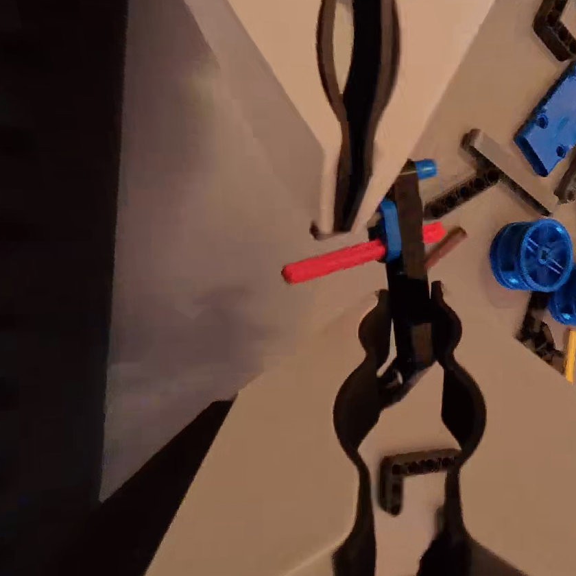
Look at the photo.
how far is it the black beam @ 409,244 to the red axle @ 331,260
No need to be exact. About 2cm
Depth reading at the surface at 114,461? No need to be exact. About 19cm
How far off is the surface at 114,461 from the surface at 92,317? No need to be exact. About 5cm
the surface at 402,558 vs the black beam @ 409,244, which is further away The surface at 402,558
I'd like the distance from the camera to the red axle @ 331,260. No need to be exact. About 13cm
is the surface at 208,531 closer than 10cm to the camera Yes
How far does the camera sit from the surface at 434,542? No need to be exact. About 22cm
